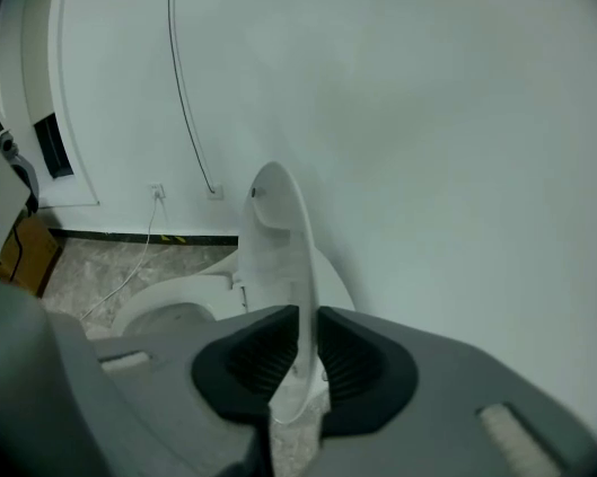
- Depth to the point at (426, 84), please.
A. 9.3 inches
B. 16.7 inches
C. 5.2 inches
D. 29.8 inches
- A
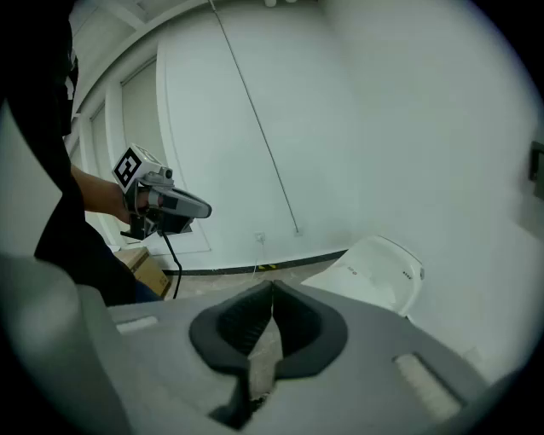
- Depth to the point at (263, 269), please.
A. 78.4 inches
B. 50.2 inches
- B
